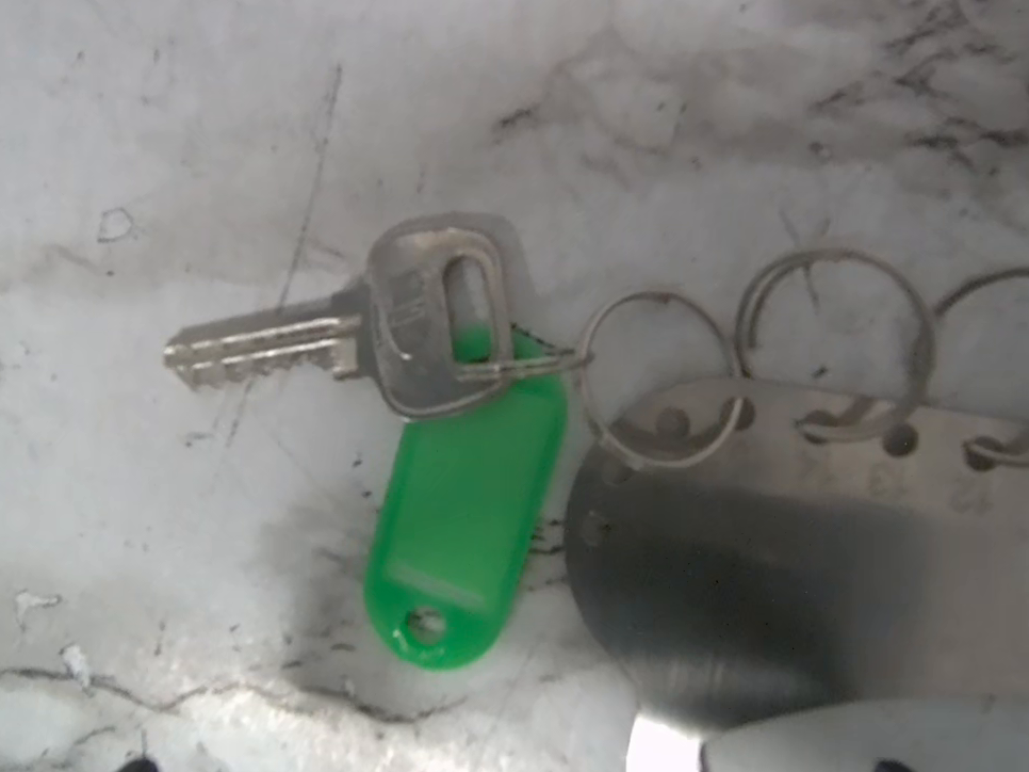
If the items were listed from top to bottom as they appear in the image, would the green tag at (469, 484) come after the silver key at (376, 333)? Return JSON.
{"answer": "yes"}
If y grows downward from the top of the photo, does the silver key at (376, 333) have a smaller y than the green tag at (469, 484)? Return JSON.
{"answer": "yes"}
